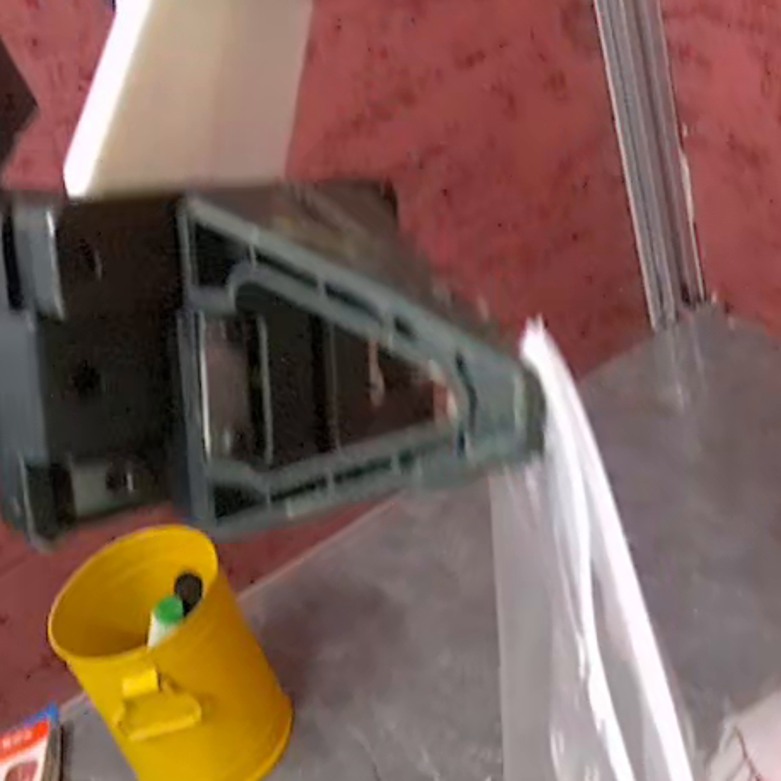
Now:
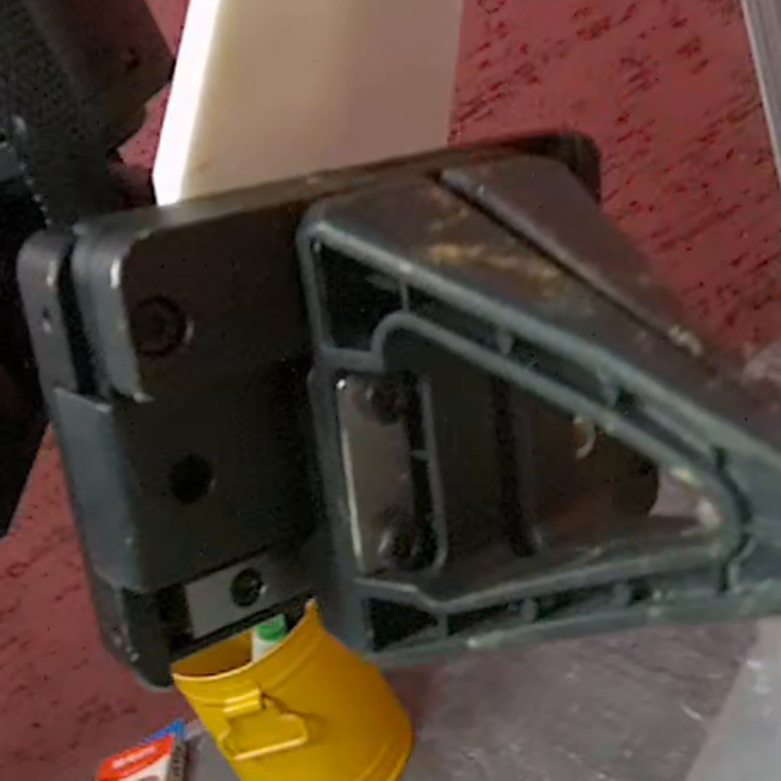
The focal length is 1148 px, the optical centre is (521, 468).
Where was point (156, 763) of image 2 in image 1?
[33, 746]
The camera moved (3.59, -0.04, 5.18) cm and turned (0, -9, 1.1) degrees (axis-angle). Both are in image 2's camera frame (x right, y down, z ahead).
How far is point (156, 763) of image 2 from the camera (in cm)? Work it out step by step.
Match in image 1: (33, 746)
Lens distortion: small, but non-square pixels can throw off triangulation
Estimated depth: about 66.4 cm
